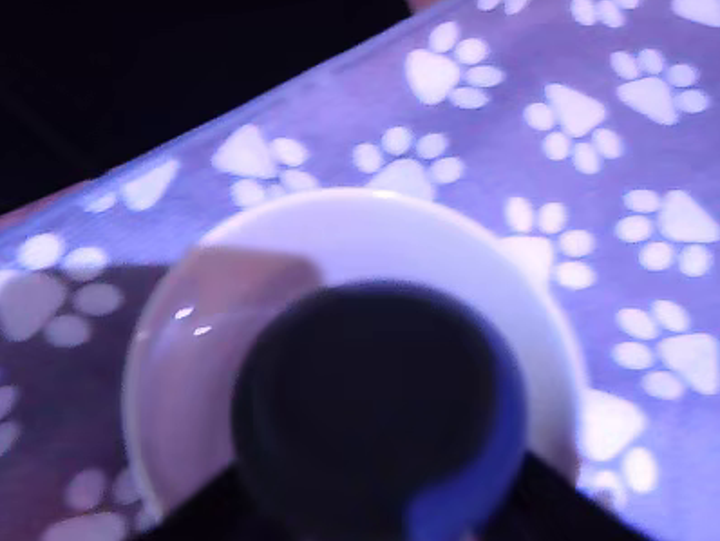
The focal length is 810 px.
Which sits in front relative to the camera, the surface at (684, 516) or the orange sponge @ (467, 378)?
This image doesn't seem to have an orange sponge in it.

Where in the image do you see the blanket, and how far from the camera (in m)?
(706, 145), 0.28 meters

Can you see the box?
no

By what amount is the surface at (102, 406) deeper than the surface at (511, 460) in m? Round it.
0.11 meters.

